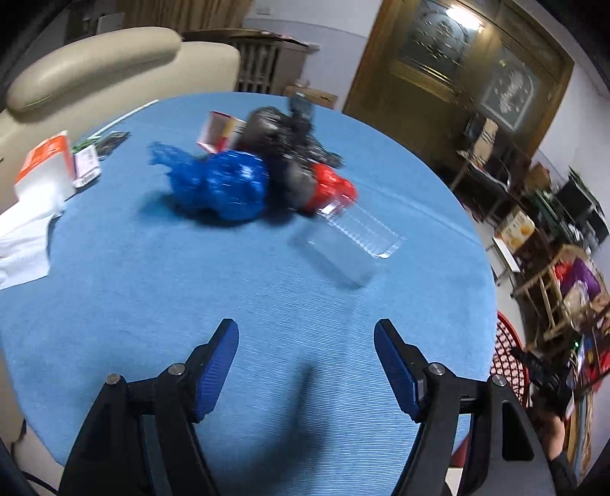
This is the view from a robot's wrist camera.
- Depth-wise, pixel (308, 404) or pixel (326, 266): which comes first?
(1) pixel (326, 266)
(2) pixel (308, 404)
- (2)
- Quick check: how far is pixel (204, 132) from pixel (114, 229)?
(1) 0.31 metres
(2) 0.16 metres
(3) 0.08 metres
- (2)
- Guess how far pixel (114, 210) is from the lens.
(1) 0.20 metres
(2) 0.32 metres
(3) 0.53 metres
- (1)
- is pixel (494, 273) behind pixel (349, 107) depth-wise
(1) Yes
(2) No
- (2)
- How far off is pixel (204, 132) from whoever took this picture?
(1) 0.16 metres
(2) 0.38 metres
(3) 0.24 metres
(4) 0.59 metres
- (3)
